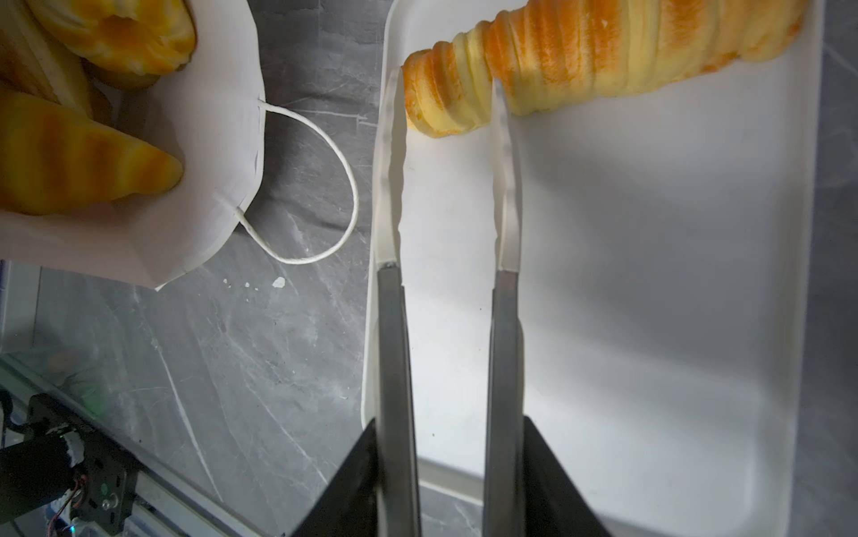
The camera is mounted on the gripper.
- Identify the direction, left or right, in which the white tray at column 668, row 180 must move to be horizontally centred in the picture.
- Left
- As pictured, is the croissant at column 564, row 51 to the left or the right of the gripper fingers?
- Right
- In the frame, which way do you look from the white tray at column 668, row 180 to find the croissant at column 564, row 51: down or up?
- Up
